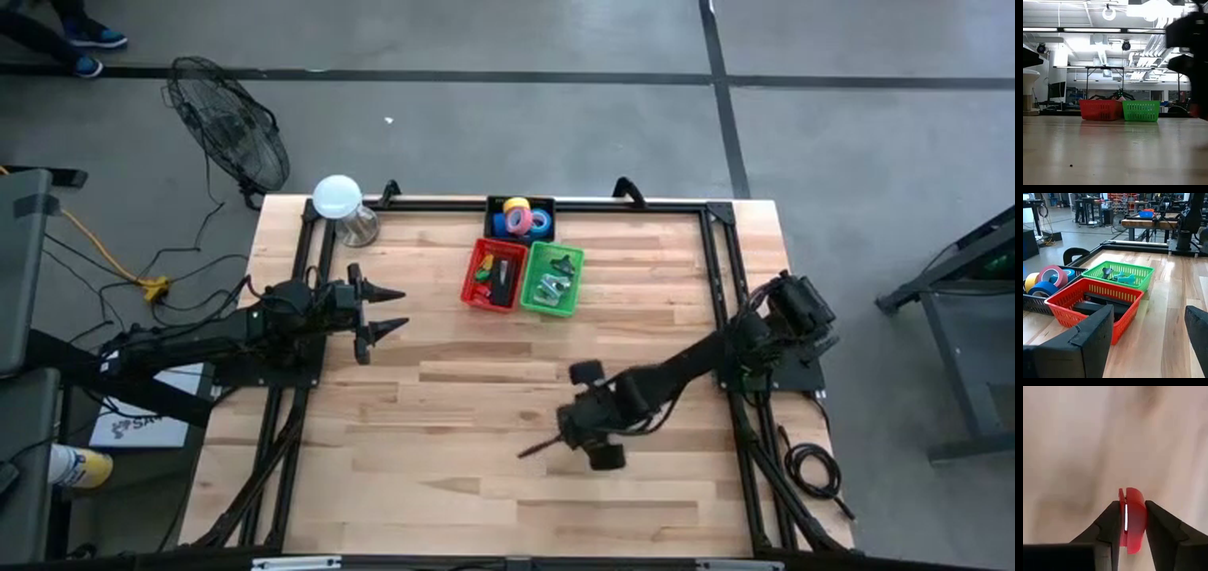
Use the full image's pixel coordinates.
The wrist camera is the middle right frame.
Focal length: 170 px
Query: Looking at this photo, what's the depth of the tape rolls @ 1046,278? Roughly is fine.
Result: 16 inches.
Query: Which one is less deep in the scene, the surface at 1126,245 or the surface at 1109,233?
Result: The surface at 1126,245.
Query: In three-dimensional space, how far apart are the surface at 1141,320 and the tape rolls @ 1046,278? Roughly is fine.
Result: 9 inches.
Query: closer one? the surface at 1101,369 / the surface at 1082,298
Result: The surface at 1101,369.
